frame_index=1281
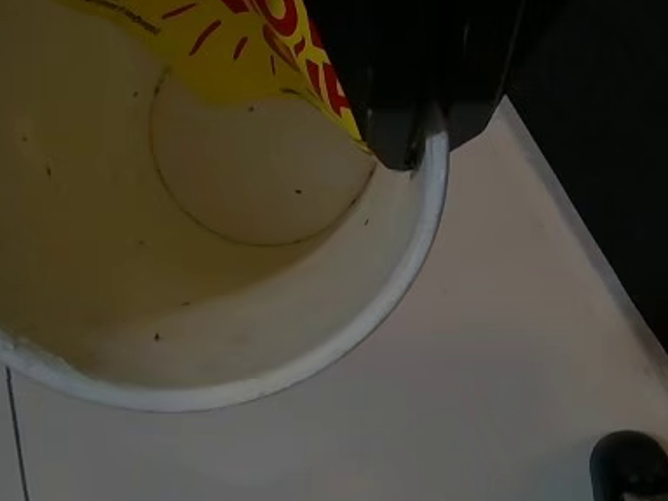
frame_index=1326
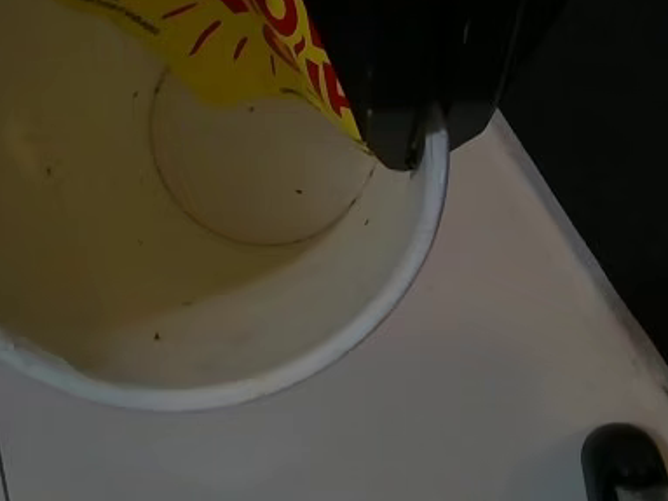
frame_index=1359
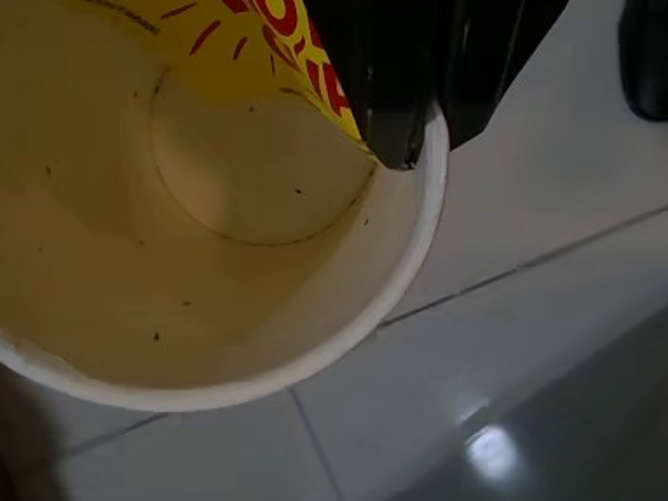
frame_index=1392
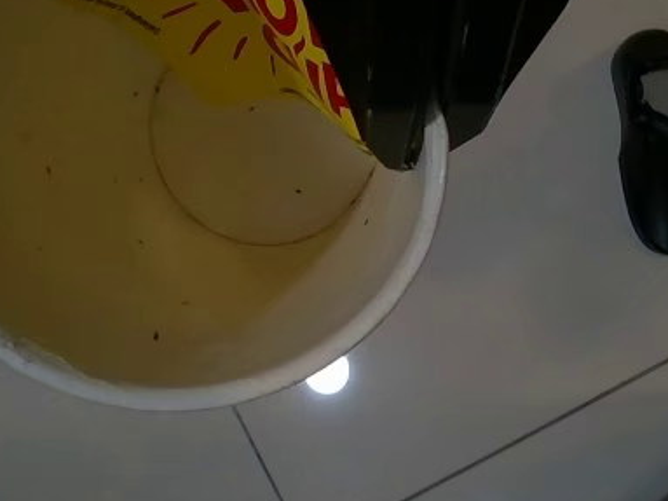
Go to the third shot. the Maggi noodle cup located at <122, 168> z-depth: 16.4 centimeters
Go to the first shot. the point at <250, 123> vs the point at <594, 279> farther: The point at <594, 279>
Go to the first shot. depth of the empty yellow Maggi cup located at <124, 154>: 16.1 centimeters
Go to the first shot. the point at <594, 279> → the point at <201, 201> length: 50.6 centimeters
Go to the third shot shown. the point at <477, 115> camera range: 8.7 centimeters
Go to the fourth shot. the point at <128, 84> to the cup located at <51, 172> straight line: 3.1 centimeters
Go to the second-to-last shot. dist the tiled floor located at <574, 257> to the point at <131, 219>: 50.1 centimeters
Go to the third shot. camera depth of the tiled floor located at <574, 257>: 59.1 centimeters
